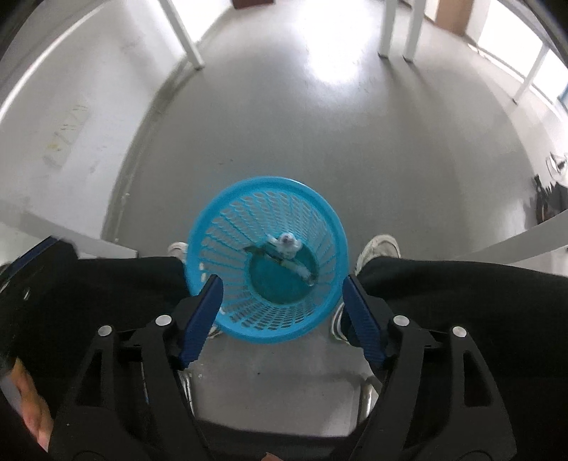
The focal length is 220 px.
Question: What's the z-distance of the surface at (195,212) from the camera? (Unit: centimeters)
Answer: Maybe 65.5 centimetres.

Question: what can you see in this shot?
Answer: A round slotted basket with some small crumpled stuff in it, a grey floor, someone's legs and shoes, white furniture legs and the black gripper fingers.

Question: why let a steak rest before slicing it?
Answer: Resting lets the juices settle back into the meat so fewer run out when you cut it.

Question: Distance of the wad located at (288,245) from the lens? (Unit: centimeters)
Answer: Looks like 54.3 centimetres.

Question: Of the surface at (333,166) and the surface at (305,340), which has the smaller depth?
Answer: The surface at (305,340).

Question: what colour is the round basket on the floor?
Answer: The basket is a bright turquoise blue.

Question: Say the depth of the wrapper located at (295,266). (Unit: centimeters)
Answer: It's roughly 54.4 centimetres from the lens.

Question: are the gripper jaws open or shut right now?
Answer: open, nothing between the tips

